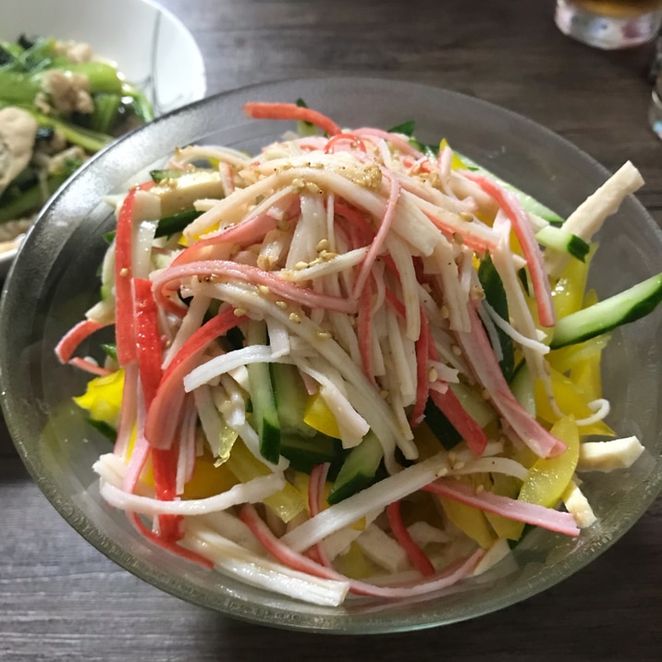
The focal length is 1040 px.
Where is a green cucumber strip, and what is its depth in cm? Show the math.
Location: (263, 398)
Edge pixels: (253, 320), (272, 462)
Size in pixels = sqrt((272 - 253)**2 + (462 - 320)**2) = 143 px
Actual size ~ 4.0 cm
Depth = focal length * actual size / size in pixels = 1040 * 4.0 / 143 = 29.1 cm
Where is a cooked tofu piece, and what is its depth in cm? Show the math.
Location: (188, 190)
Edge pixels: (160, 199), (221, 181)
Size in pixels = sqrt((221 - 160)**2 + (199 - 181)**2) = 64 px
Actual size ~ 2.1 cm
Depth = focal length * actual size / size in pixels = 1040 * 2.1 / 64 = 34.1 cm
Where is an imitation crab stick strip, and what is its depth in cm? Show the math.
Location: (354, 584)
Edge pixels: (239, 516), (467, 575)
Size in pixels = sqrt((467 - 239)**2 + (575 - 516)**2) = 236 px
Actual size ~ 6.9 cm
Depth = focal length * actual size / size in pixels = 1040 * 6.9 / 236 = 30.4 cm
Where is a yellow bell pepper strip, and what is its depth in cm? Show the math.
Location: (553, 468)
Edge pixels: (535, 503), (575, 422)
Size in pixels = sqrt((575 - 535)**2 + (503 - 422)**2) = 90 px
Actual size ~ 2.6 cm
Depth = focal length * actual size / size in pixels = 1040 * 2.6 / 90 = 30.0 cm
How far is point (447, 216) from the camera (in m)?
0.310
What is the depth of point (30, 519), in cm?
35.3
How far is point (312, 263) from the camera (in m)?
0.294
